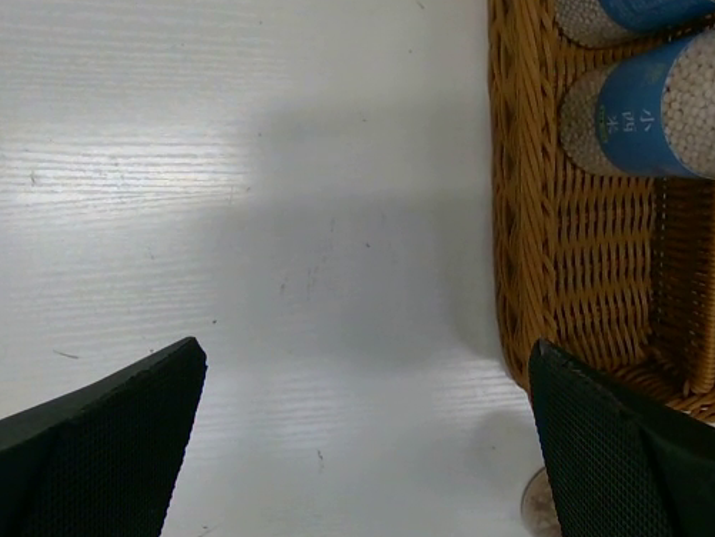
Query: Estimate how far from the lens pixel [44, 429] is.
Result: The depth of pixel [44, 429] is 3.4 inches.
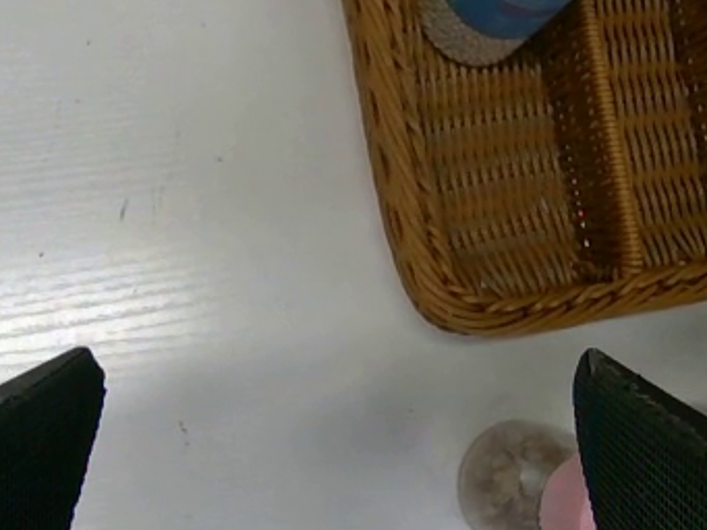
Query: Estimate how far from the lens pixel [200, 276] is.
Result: The depth of pixel [200, 276] is 14.8 inches.
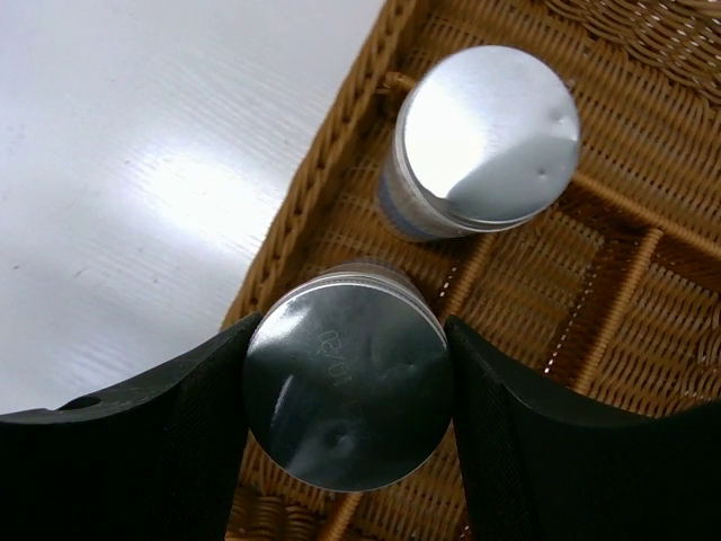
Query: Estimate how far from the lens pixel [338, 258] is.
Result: The depth of pixel [338, 258] is 11.2 inches.
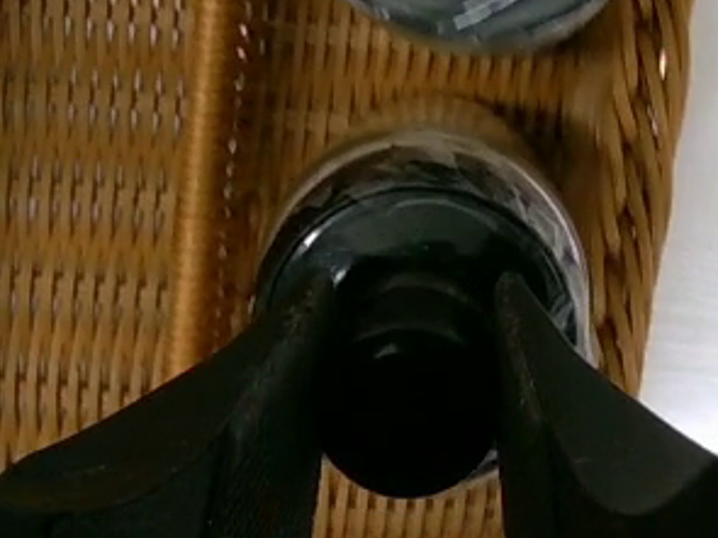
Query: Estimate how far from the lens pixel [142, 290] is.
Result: The depth of pixel [142, 290] is 10.8 inches.
